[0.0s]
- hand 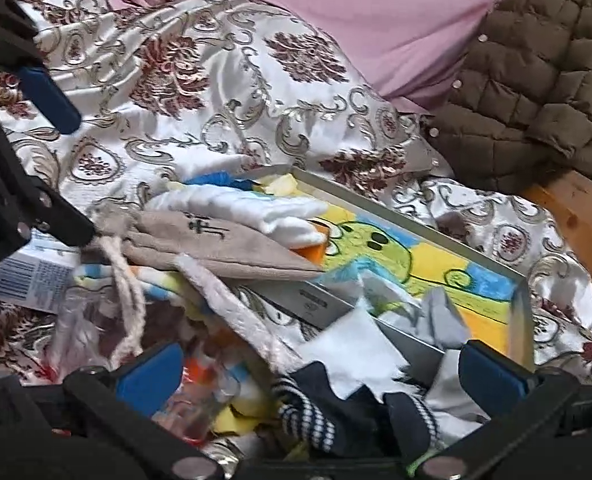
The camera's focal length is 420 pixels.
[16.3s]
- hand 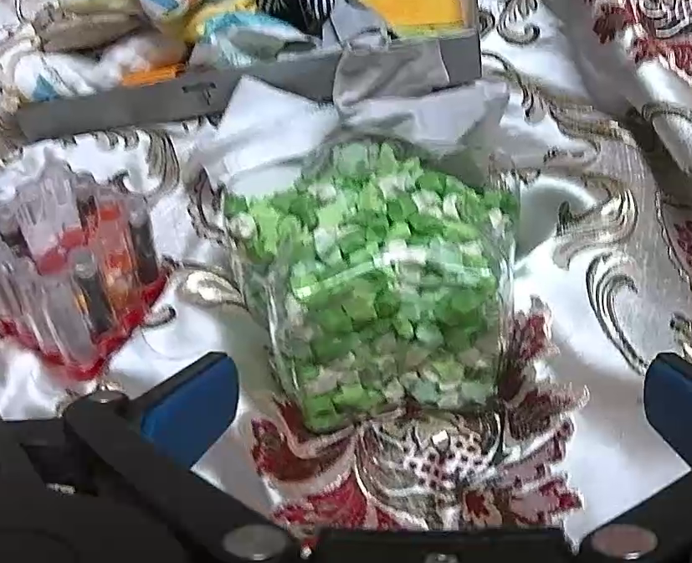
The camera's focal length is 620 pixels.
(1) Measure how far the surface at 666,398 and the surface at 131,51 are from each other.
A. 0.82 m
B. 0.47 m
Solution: B
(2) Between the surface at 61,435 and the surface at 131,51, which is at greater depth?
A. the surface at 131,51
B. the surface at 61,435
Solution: A
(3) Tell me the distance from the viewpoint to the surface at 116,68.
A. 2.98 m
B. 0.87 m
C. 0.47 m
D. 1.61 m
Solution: C
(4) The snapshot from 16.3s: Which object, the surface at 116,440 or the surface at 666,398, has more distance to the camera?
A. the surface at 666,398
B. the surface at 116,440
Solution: A
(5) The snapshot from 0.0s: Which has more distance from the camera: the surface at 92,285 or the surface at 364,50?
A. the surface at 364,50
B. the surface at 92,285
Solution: A
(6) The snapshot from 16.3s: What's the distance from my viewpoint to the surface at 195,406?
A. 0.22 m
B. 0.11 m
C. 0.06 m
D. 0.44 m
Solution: B
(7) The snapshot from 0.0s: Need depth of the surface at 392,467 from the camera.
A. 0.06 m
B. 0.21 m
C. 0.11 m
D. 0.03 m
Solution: A
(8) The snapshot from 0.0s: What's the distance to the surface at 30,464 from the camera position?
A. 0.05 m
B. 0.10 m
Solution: A
